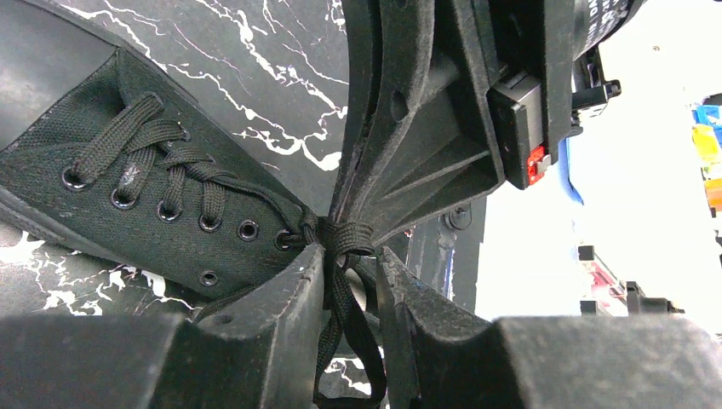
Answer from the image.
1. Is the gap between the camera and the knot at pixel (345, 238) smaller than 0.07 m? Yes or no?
No
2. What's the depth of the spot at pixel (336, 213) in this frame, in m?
0.15 m
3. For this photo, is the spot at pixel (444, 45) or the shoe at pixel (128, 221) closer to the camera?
The spot at pixel (444, 45)
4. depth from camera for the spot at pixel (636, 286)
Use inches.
34 in
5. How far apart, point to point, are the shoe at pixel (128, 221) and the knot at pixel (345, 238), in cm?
8 cm
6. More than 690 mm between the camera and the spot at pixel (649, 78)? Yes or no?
No
